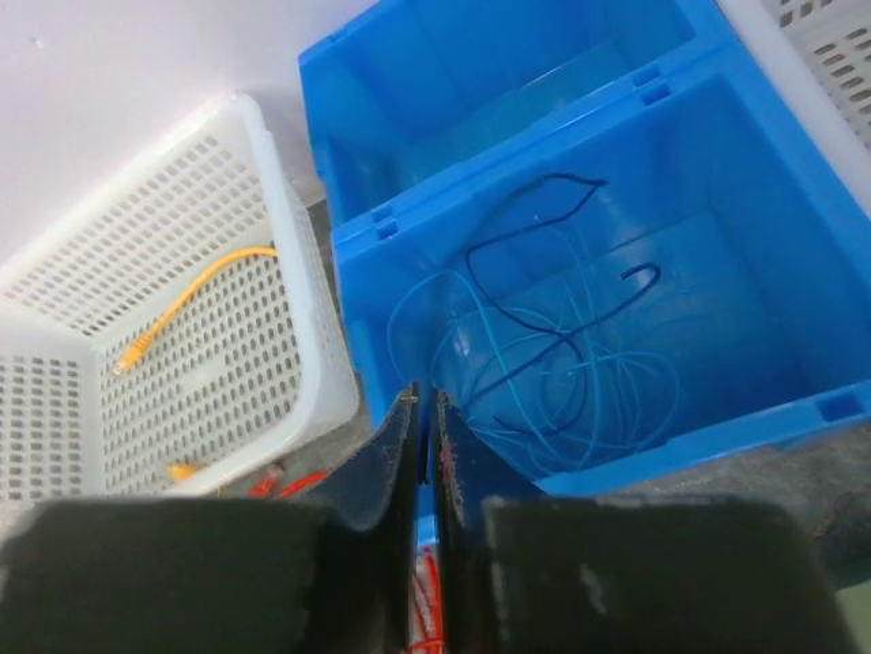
Question: Left or right: which way does the blue bin seen at [717, 241] travel to reach the white basket seen at [247, 375] in this shot?
Answer: left

Question: Assuming the blue bin seen at [717, 241] stays put, should the white basket seen at [247, 375] be carried down or up in the picture to reach it?
Answer: up

